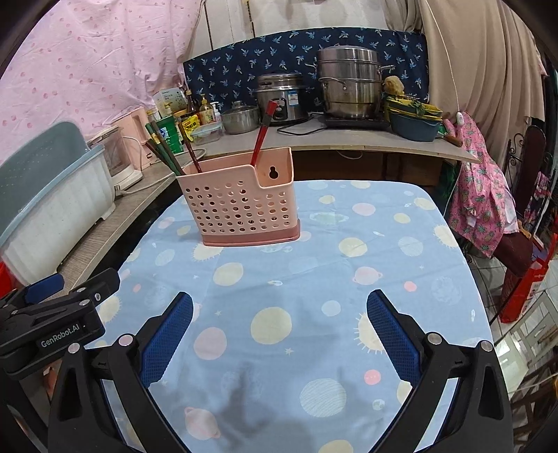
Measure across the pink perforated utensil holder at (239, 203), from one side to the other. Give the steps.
True size ≈ 16.0 cm
Edges: (232, 154), (244, 245)
Apparent size = √((244 − 232)² + (245 − 154)²) = 92 px
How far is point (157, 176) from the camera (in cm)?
59.5
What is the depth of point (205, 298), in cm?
30.3
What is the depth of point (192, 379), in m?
0.21
